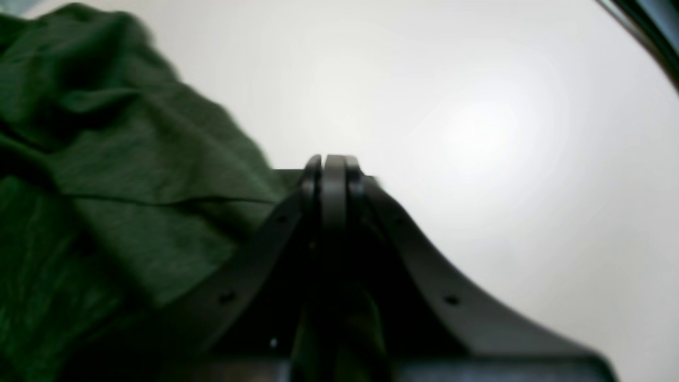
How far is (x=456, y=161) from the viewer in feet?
0.599

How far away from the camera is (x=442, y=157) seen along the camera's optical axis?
0.183 m

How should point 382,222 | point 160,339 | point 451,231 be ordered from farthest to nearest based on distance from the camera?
point 451,231
point 382,222
point 160,339

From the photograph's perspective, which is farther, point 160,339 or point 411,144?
point 411,144

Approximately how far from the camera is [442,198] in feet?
0.575

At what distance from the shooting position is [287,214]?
87 millimetres

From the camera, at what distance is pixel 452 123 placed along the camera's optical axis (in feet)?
0.624

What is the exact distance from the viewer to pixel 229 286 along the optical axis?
61mm

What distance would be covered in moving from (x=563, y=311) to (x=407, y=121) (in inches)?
5.40

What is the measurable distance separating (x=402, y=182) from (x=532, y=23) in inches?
6.04

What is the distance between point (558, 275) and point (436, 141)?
10.1 centimetres

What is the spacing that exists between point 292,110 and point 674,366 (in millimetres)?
253

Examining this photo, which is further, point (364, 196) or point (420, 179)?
point (420, 179)

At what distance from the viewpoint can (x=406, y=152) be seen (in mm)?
185

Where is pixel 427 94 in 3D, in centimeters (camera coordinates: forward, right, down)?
(19.6, 5.9, -6.6)

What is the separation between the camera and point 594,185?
0.175 metres

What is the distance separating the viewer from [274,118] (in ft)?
0.630

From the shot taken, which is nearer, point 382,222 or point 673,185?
point 382,222

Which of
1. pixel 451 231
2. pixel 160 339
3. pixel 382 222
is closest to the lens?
pixel 160 339

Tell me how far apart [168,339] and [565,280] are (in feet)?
0.618

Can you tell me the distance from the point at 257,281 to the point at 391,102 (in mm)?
163

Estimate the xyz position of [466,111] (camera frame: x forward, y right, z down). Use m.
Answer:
(0.192, 0.083, -0.053)

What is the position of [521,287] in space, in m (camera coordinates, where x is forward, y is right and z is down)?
(0.156, 0.097, 0.052)
